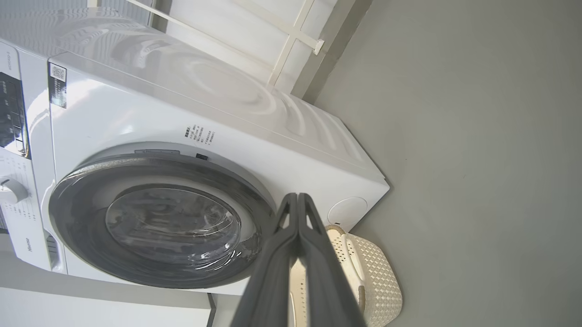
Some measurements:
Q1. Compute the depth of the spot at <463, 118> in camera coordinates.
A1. ~17.1 inches

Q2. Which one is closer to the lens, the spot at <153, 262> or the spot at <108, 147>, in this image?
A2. The spot at <108, 147>

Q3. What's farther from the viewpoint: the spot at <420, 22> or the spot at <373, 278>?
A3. The spot at <420, 22>

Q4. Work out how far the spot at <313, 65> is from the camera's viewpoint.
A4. ~40.9 inches

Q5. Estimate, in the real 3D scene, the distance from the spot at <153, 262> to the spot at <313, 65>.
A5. ~38.2 inches

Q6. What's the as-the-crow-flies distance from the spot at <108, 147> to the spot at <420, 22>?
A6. ~32.1 inches

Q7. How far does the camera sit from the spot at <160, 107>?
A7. ~13.6 inches

